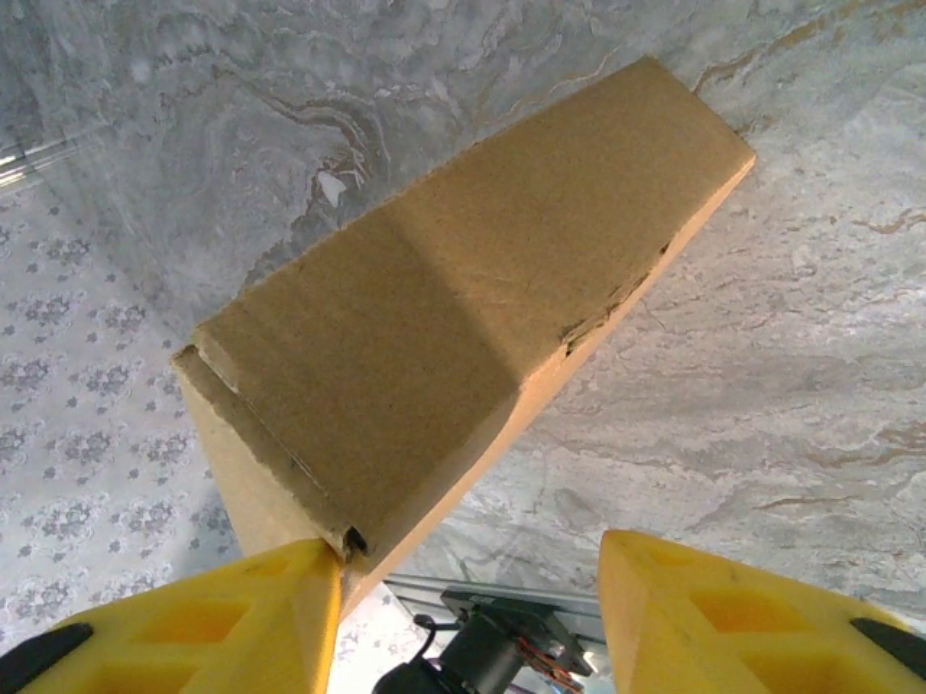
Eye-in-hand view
Are my finger tips less than 6cm off from the box at pixel (x=355, y=391)? Answer: yes
